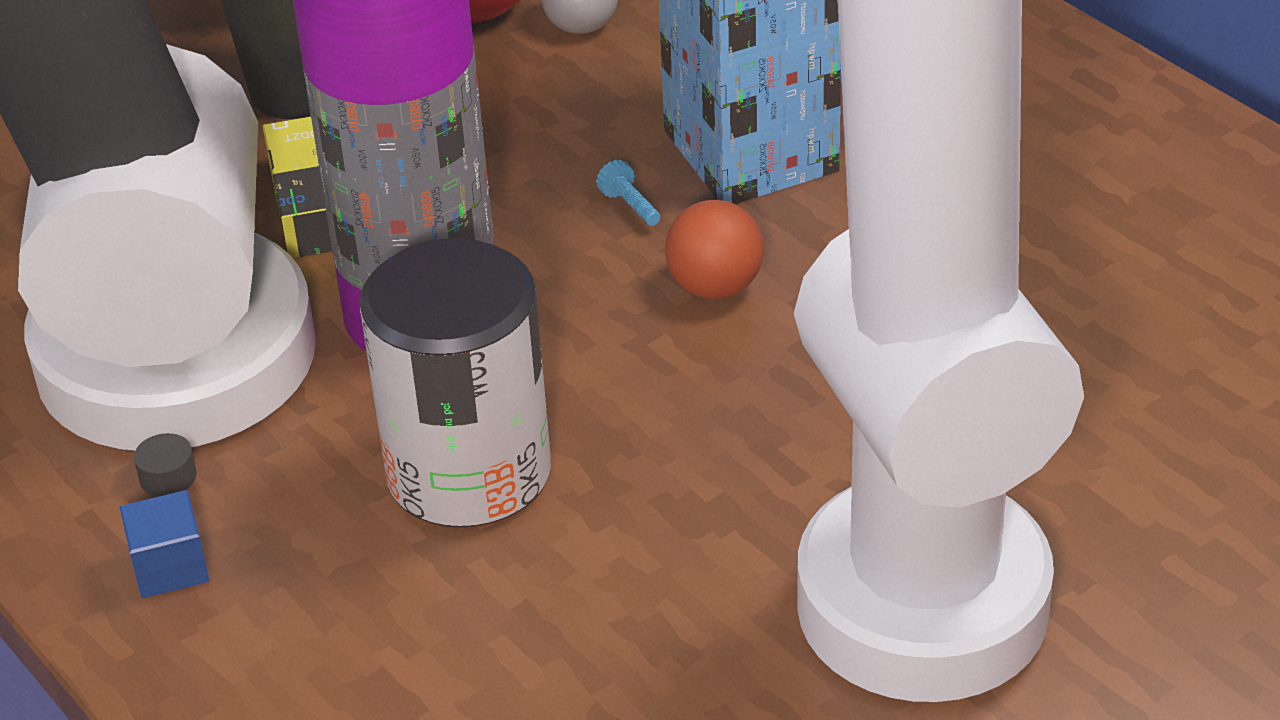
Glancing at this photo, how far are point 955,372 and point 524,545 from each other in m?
0.263

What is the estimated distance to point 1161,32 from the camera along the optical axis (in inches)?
57.08

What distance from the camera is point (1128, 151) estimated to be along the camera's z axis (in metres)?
1.274

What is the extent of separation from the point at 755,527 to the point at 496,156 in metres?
0.300

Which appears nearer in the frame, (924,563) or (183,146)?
(924,563)

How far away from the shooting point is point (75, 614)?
1.064m

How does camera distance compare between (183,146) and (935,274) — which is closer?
(935,274)

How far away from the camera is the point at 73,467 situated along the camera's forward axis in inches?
44.56

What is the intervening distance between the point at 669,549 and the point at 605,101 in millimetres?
331

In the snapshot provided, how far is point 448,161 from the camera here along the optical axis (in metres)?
1.107

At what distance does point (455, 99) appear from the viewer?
1.092m

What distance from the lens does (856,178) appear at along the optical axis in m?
0.873

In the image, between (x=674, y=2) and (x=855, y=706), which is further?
(x=674, y=2)

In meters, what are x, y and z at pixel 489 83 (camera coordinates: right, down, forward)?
(-0.081, -0.149, 1.341)

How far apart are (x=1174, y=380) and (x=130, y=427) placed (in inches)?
18.78

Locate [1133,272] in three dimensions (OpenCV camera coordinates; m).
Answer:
(0.239, -0.042, 1.203)

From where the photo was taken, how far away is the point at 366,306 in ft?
3.412

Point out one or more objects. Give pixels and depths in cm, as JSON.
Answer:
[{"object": "cap", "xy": [165, 464], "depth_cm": 110.9}, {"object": "ball", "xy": [714, 249], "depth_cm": 116.8}]
